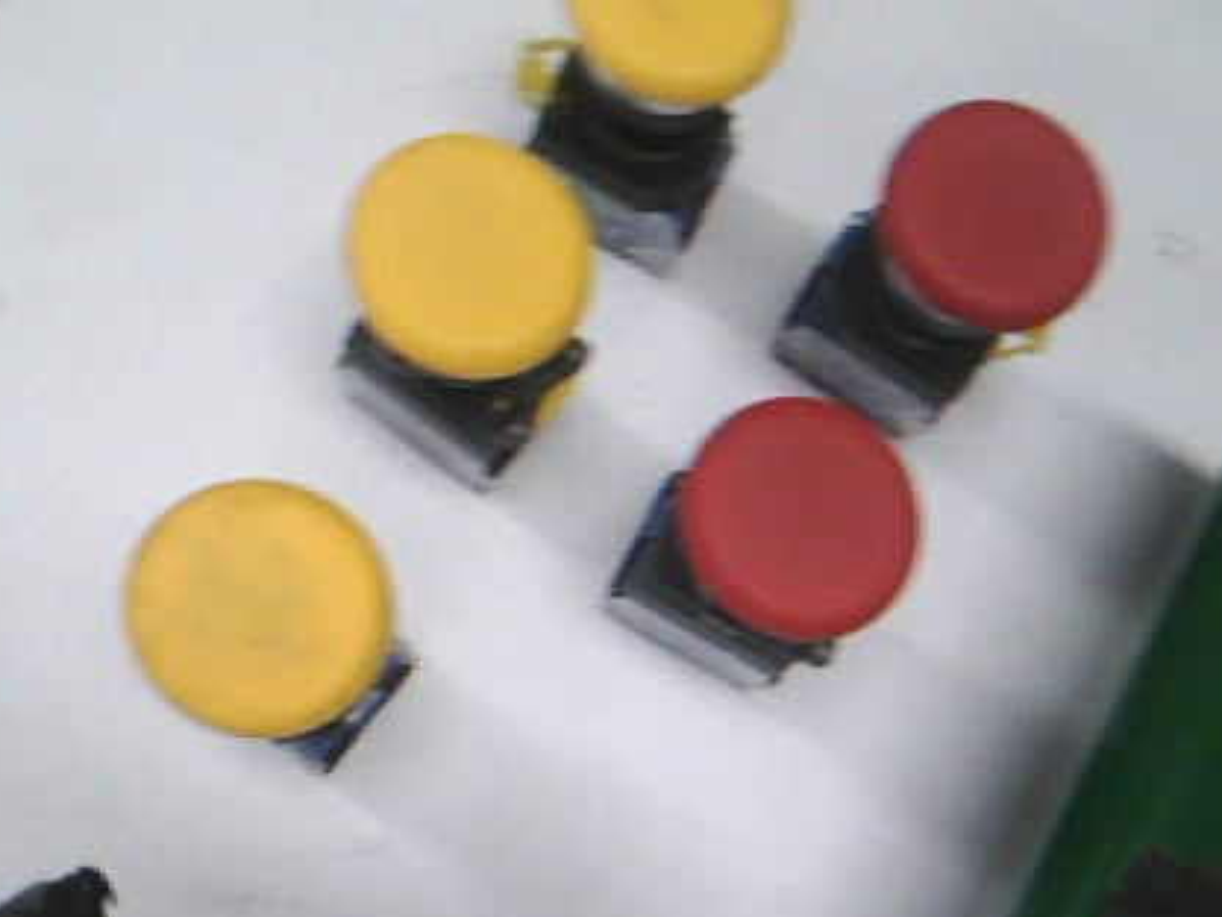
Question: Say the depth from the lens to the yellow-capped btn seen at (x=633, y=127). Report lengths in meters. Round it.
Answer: 0.25 m

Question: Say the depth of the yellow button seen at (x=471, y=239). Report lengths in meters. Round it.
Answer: 0.22 m

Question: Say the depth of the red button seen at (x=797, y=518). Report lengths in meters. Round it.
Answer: 0.22 m

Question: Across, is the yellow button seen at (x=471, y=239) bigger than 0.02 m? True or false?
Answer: true

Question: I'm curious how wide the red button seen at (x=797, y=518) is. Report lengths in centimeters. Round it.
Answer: 4 cm

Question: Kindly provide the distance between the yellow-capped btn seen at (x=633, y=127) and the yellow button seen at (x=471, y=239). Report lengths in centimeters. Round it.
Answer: 5 cm

